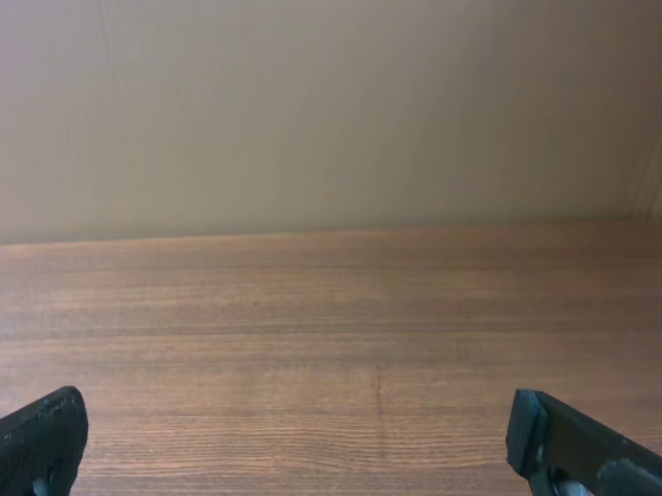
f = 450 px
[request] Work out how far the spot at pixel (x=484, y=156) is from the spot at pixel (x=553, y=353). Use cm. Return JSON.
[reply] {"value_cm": 30.9}
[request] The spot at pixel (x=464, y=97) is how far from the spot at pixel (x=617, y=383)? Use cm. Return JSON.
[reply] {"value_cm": 37.4}
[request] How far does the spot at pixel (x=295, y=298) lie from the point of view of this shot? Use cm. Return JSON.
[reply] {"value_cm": 47.2}
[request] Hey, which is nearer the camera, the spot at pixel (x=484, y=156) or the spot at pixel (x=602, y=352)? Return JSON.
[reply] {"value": "spot at pixel (x=602, y=352)"}
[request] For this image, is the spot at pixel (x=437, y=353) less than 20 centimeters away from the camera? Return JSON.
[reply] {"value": false}
